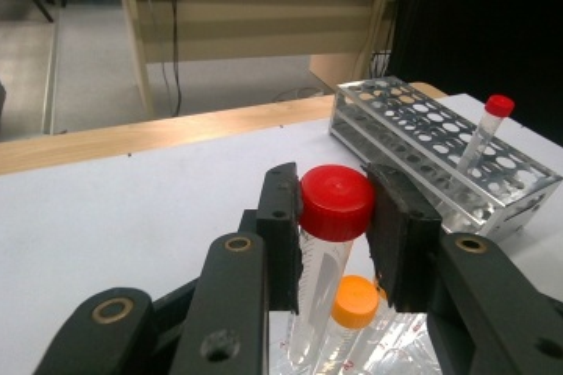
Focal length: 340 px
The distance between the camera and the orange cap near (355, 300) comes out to 5.6 inches.
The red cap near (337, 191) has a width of 0.8 inches.
